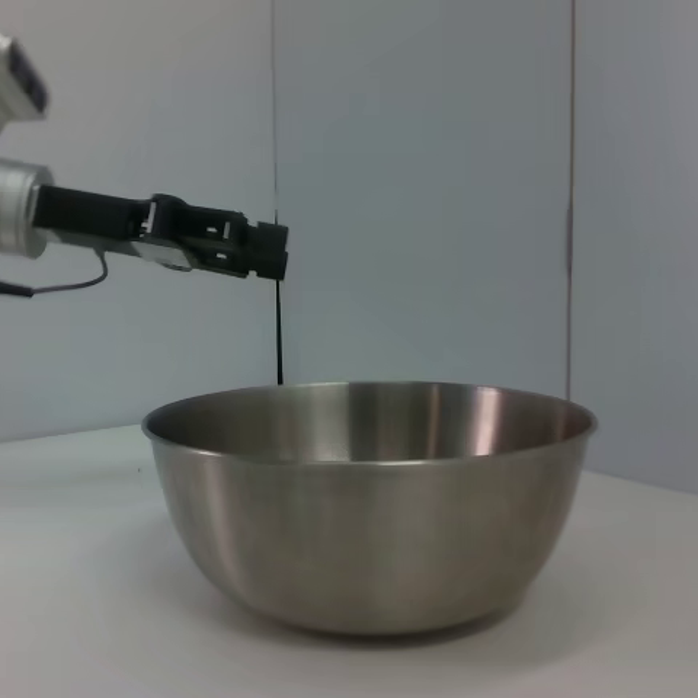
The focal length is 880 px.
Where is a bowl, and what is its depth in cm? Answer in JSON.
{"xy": [345, 508], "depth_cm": 34.6}
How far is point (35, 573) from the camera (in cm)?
47.9
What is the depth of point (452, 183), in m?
0.759
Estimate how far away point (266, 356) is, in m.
1.003
